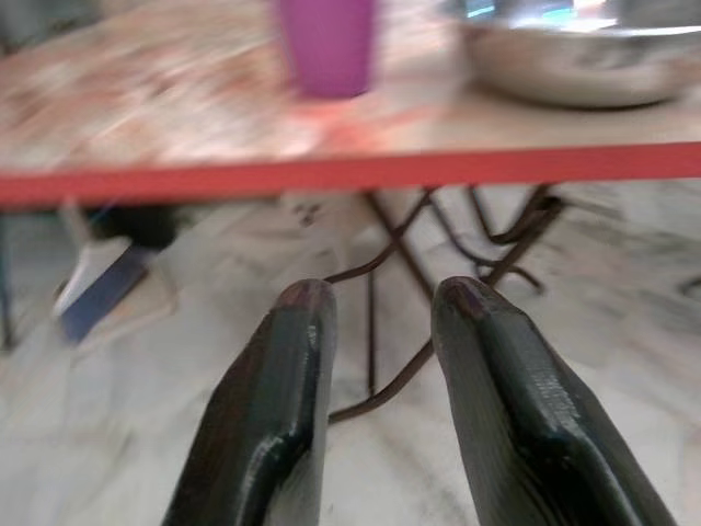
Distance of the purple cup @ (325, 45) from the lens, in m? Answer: 0.255 m
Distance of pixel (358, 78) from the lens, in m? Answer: 0.273 m
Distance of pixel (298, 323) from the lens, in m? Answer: 0.072 m
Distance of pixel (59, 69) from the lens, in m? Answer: 0.406 m
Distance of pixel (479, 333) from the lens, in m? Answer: 0.072 m
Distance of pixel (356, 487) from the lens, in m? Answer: 0.843 m
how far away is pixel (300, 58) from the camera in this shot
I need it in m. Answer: 0.266 m
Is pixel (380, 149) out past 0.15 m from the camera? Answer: yes
